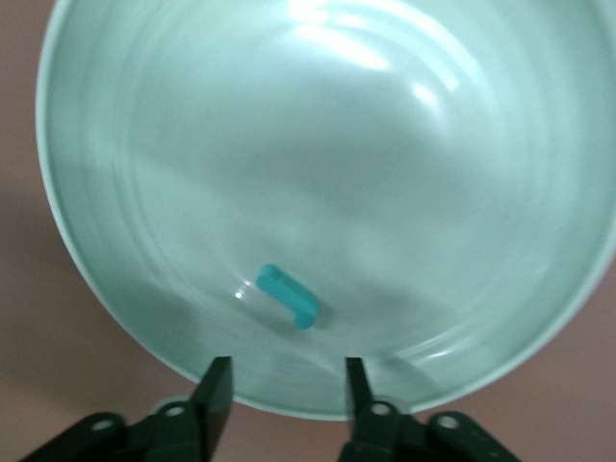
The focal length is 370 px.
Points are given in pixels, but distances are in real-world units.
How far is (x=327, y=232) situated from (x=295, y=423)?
0.12m

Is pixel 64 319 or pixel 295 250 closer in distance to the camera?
pixel 295 250

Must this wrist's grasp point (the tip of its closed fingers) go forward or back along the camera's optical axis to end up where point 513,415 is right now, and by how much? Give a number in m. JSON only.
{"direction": "forward", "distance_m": 0.025}

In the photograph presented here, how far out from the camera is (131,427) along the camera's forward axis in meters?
0.11

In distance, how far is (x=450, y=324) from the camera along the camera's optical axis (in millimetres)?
156

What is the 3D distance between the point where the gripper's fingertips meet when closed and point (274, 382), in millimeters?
9

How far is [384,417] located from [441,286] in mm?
64

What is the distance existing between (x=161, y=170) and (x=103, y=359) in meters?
0.12

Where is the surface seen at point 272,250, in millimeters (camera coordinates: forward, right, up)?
(156, -16, -6)

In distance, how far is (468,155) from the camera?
0.13 m

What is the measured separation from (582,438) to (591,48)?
19.0cm

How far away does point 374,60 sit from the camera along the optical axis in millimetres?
124

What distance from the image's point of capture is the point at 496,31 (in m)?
0.11

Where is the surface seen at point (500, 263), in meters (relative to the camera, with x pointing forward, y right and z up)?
(0.144, 0.074, -0.011)

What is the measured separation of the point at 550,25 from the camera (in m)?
0.11

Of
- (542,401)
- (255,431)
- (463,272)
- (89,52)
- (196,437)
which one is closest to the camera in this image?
(196,437)

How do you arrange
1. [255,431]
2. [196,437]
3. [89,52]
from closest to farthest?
[196,437]
[89,52]
[255,431]

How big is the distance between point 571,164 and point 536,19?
4.6cm

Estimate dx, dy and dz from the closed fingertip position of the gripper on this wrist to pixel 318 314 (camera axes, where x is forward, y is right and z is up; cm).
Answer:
(0.2, 1.4, 2.7)

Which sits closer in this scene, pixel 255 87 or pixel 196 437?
pixel 196 437

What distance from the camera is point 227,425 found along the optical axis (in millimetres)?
209

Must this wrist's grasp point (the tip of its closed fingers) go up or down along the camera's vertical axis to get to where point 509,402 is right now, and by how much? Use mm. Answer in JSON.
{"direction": "down", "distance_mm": 22}

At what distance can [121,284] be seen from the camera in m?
0.15

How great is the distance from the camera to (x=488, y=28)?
0.11 metres

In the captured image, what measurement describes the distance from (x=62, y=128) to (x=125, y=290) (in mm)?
67

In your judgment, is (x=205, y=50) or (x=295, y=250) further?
(x=295, y=250)

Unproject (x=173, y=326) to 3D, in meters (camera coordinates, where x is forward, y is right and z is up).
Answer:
(0.164, -0.060, -0.040)
